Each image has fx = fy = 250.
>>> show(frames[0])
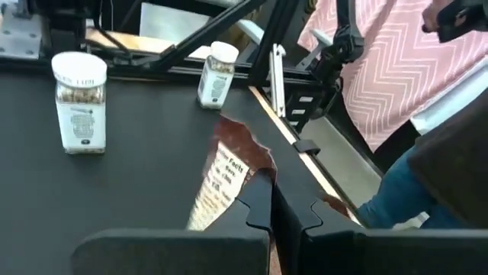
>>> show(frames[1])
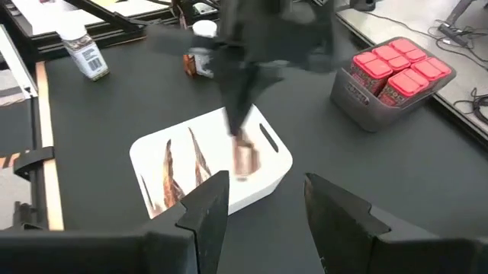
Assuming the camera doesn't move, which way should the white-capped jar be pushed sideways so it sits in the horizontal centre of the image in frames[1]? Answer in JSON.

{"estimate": "right"}

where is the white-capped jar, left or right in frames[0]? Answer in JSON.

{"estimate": "left"}

